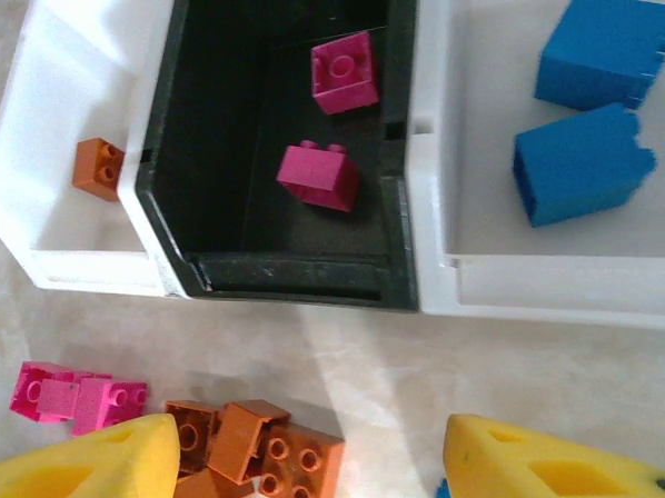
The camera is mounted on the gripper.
[request] Would denying that the orange-brown brick at pixel x=98, y=163 is to the left of the blue lego at pixel x=582, y=163 be a mistake? Return JSON.
[reply] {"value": "yes"}
[request] Moving leftward in the image from the orange-brown brick at pixel x=98, y=163, is the gripper heading toward or away from the pink brick at pixel x=345, y=83? Return JSON.
[reply] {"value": "away from"}
[request] Would light from a torch held at the blue lego at pixel x=582, y=163 have to travel left or right across the picture to reach the pink brick at pixel x=345, y=83? Return JSON.
[reply] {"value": "left"}
[request] Which fits the blank to make this false, farther from or closer to: 'the blue lego at pixel x=582, y=163 is ___ the camera than the orange-brown brick at pixel x=98, y=163'? Return JSON.
[reply] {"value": "farther from"}
[request] Suppose the orange-brown brick at pixel x=98, y=163 and the blue lego at pixel x=582, y=163 traded spots. Would the orange-brown brick at pixel x=98, y=163 then be farther from the camera than the blue lego at pixel x=582, y=163? Return JSON.
[reply] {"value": "no"}
